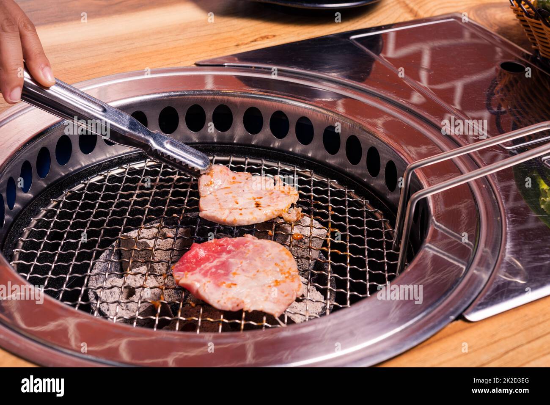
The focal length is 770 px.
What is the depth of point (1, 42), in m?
0.497
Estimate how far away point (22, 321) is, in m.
0.456
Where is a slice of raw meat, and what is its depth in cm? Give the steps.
Position in the image: (241, 274)
Edges: (174, 267), (300, 282)
Span in the image = √((300 − 174)² + (282 − 267)²) = 127 px
Physical span ≈ 8.9 cm
Depth = focal length × physical span ÷ span in the image = 770 × 8.9 ÷ 127 = 54.0 cm
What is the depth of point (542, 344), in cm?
45.2
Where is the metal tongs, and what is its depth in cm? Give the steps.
Position in the image: (115, 122)
Edges: (24, 82), (209, 168)
Span in the image = √((209 − 24)² + (168 − 82)²) = 204 px
Physical span ≈ 14.2 cm
Depth = focal length × physical span ÷ span in the image = 770 × 14.2 ÷ 204 = 53.6 cm
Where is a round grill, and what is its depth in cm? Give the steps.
Position in the image: (162, 224)
Edges: (14, 249), (390, 243)
Span in the image = √((390 − 14)² + (249 − 243)²) = 376 px
Physical span ≈ 29.4 cm
Depth = focal length × physical span ÷ span in the image = 770 × 29.4 ÷ 376 = 60.2 cm
